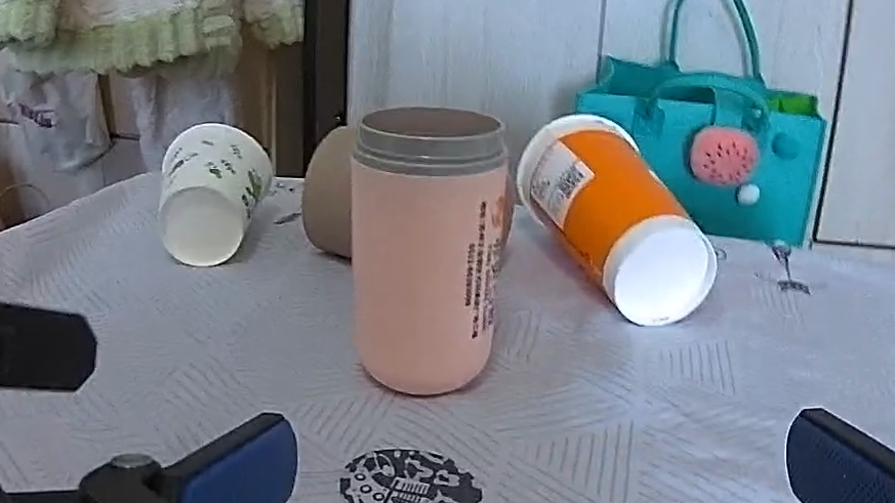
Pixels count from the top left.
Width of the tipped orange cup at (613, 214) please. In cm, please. Around 7 centimetres, I'd say.
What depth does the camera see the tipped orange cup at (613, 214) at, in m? 0.41 metres.
